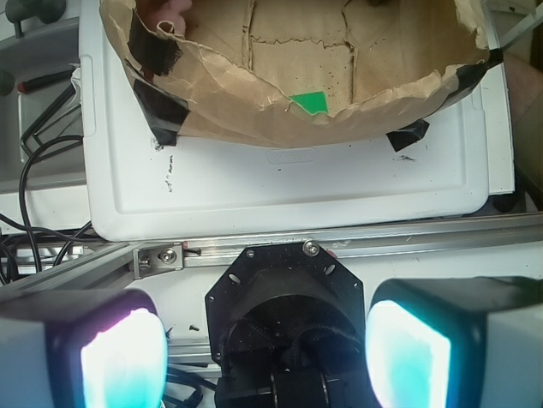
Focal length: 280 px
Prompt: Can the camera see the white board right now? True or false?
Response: True

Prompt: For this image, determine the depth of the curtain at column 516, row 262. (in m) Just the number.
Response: Not in this picture

